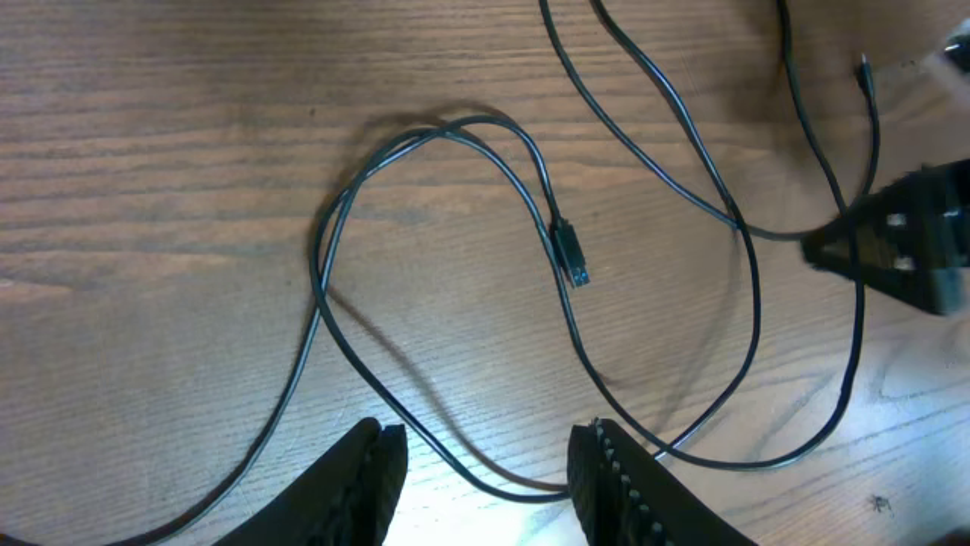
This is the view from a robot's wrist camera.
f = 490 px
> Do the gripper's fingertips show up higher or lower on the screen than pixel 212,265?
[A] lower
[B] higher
A
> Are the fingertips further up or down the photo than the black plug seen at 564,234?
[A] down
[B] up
A
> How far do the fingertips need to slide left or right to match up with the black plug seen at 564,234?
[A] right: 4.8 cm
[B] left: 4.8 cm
A
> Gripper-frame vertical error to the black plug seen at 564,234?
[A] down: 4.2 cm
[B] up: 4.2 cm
A
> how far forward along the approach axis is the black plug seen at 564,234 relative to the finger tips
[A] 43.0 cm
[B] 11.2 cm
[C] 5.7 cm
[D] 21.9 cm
D
